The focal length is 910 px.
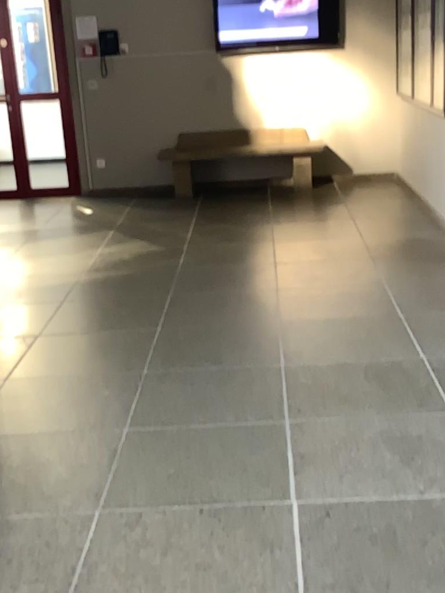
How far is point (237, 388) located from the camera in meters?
4.24

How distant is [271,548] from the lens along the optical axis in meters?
2.93

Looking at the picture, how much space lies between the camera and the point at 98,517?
3.18 m

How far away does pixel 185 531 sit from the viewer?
306 centimetres

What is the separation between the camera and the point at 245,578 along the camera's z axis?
278 centimetres

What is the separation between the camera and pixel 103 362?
183 inches

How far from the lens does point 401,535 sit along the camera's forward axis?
9.66ft
